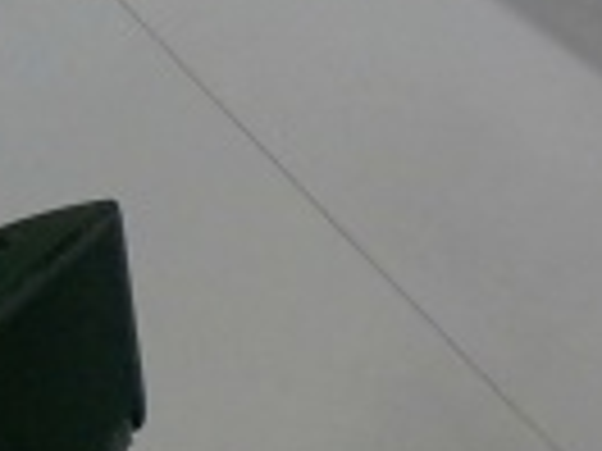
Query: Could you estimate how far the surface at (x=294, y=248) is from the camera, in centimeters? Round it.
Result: 24 centimeters
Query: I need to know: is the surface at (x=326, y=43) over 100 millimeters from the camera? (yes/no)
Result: yes
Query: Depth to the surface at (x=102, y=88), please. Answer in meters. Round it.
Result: 0.28 meters
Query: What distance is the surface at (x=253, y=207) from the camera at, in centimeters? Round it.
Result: 25 centimeters
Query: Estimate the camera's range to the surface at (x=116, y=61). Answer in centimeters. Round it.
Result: 28 centimeters
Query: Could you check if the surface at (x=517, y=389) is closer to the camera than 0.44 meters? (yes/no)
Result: yes
